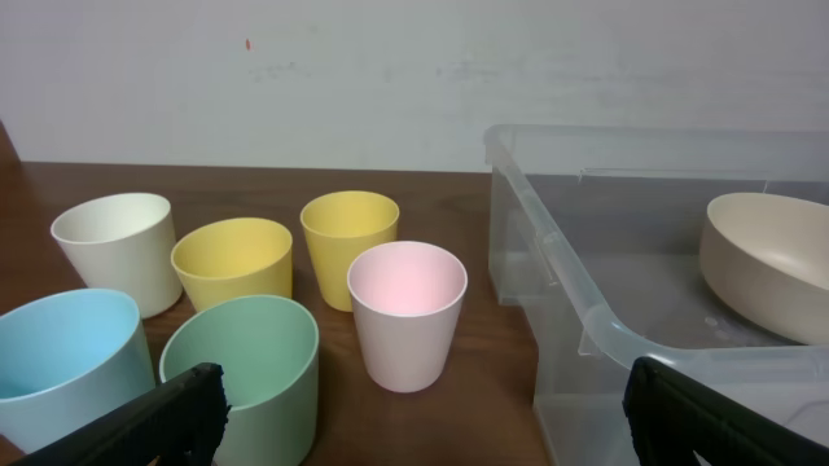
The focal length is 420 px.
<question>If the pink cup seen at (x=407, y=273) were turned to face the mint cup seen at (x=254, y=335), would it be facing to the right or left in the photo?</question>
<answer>left</answer>
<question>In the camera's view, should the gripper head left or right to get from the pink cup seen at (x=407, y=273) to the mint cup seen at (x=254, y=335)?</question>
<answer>left</answer>
